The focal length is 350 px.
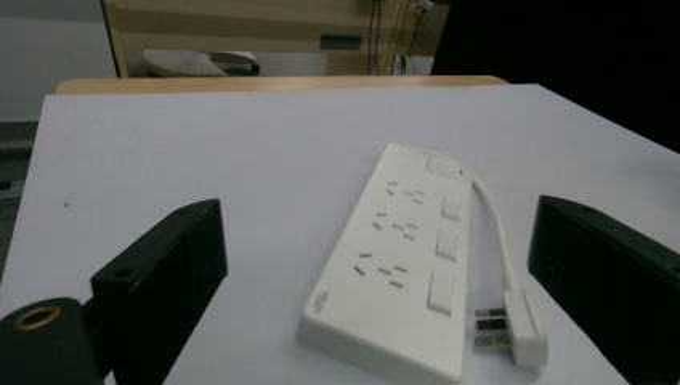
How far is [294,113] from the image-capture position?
416 mm

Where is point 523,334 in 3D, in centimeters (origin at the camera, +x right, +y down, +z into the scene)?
(9.9, 7.7, 18.8)

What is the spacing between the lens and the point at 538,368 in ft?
0.676

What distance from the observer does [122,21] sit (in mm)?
1205

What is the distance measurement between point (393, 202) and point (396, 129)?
18.6cm

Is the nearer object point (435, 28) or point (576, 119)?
point (576, 119)

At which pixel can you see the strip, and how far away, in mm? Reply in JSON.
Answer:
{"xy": [401, 259], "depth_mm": 222}

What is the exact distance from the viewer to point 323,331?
18.0cm

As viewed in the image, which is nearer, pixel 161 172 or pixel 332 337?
pixel 332 337

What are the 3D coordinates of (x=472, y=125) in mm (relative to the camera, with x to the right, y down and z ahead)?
(181, -92, 478)

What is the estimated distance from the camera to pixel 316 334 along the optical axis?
0.601 feet

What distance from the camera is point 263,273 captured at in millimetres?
225

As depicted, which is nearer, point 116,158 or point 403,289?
point 403,289

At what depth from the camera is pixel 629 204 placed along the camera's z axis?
1.256 ft

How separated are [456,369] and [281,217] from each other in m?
0.158

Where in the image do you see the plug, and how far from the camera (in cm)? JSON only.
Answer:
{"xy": [515, 326], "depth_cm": 19.2}

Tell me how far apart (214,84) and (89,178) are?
10.23 inches

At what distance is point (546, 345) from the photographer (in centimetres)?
18.5

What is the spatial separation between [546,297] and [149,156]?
337 millimetres
